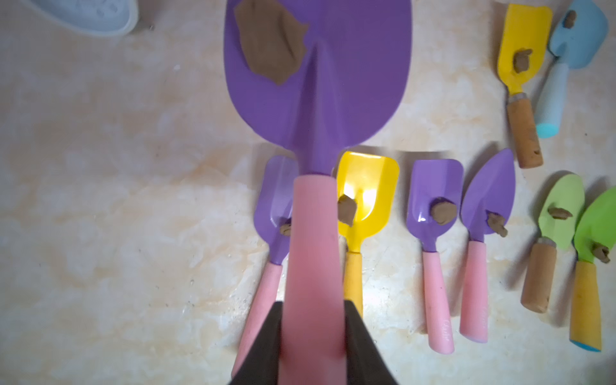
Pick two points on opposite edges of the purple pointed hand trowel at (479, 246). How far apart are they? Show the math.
True size ≈ 20.3 cm
Edges: (463, 334), (497, 153)
Apparent size = sqrt((497 - 463)^2 + (334 - 153)^2) = 184 px
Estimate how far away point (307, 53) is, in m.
0.088
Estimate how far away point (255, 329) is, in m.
0.210
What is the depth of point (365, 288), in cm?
25.2
